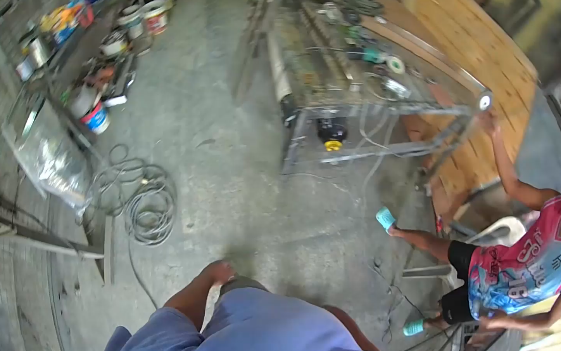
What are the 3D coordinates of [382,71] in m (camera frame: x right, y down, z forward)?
(0.481, -0.487, 0.980)

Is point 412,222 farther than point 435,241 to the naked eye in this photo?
Yes

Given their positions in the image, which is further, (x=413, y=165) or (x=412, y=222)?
(x=413, y=165)

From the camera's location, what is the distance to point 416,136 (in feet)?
5.92

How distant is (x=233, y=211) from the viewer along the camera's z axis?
4.596 feet

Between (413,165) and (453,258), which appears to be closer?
(453,258)

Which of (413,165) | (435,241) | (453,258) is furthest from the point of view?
(413,165)

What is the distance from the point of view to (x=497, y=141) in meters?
0.64

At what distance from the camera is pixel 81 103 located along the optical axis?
116.3 cm

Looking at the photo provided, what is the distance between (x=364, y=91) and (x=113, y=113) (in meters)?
1.80

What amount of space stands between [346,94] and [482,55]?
1.50 meters

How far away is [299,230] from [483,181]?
4.497ft

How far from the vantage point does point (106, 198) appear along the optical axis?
4.281 feet

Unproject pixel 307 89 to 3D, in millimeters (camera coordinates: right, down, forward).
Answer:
(101, -327, 867)

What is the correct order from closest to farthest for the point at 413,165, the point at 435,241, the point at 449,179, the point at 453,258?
the point at 453,258 → the point at 435,241 → the point at 449,179 → the point at 413,165

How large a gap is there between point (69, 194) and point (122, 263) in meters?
0.61

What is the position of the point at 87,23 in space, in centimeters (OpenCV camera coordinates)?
(-126.1, -96.6, 90.8)

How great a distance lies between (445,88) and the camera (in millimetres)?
1042

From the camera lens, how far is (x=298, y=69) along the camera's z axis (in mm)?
912

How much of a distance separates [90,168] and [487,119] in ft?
7.37

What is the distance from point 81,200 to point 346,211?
178.1 centimetres

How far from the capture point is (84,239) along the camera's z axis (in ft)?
3.67

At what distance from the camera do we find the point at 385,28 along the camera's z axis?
3.779 feet
